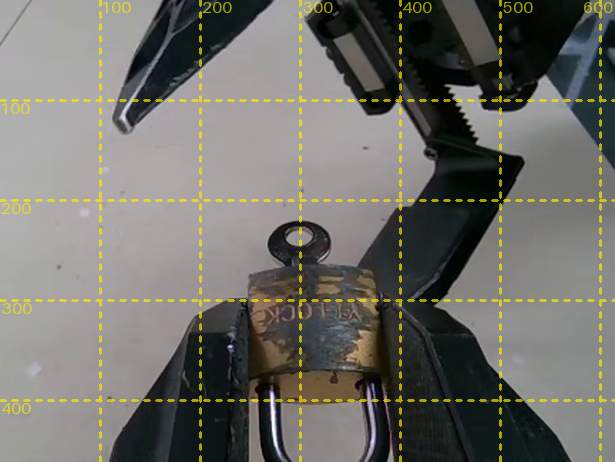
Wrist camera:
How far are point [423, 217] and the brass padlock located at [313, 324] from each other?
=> roughly 69mm
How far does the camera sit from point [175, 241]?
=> roughly 261mm
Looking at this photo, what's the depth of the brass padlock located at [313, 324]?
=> roughly 92mm
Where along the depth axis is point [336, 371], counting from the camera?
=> roughly 88mm
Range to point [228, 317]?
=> roughly 88mm
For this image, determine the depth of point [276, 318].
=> roughly 93mm
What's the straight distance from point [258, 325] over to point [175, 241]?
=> roughly 176mm
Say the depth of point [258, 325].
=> roughly 94mm
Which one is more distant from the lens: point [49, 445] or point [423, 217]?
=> point [49, 445]
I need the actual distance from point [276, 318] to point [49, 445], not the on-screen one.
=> roughly 136mm
